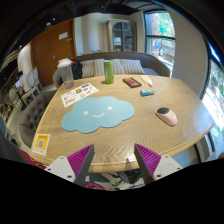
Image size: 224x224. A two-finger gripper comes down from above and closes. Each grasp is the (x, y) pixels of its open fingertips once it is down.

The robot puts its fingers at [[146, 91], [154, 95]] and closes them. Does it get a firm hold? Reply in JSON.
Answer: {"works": true}

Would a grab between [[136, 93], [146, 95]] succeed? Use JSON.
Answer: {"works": false, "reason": "slips"}

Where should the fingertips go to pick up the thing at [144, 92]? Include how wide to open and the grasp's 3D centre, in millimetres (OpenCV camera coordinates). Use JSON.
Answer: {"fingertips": [[138, 92], [144, 96]], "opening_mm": 51, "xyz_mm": [156, -92, 443]}

